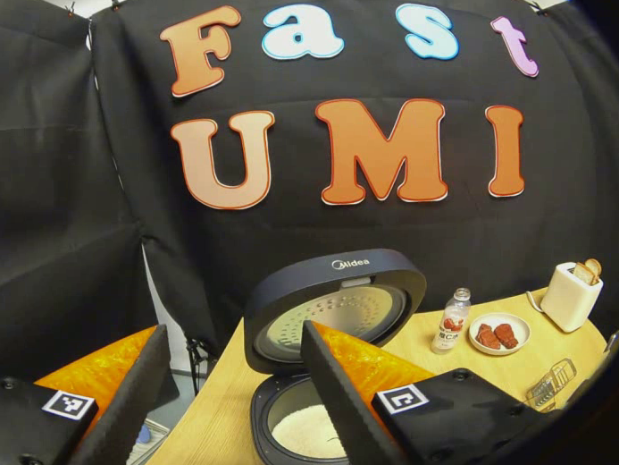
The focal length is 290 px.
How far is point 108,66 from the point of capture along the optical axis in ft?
2.245

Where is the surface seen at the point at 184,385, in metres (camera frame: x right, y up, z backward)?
(-0.646, -1.062, -1.357)

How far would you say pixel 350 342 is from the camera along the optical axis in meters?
0.133

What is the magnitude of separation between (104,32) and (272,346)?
1.295 meters

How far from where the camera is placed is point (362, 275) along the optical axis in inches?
10.60

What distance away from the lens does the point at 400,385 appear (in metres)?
0.094

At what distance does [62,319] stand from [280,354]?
593mm

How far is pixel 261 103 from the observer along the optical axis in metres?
0.728

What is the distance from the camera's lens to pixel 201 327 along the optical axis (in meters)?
1.142

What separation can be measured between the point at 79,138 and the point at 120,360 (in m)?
0.909

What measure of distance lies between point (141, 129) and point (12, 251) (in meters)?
0.654

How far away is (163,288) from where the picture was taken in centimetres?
101.7

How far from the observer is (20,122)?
382 mm

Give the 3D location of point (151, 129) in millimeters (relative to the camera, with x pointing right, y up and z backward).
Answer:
(-538, 412, -825)

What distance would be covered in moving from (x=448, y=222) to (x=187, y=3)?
1160 mm

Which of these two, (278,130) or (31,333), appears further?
(278,130)

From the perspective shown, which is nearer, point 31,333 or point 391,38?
point 31,333

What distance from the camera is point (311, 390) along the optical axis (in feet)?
1.302

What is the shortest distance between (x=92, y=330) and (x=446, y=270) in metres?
1.084

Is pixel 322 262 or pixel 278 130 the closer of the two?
pixel 322 262

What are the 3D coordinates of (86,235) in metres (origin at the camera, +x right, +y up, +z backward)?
(-0.639, -0.027, -0.647)
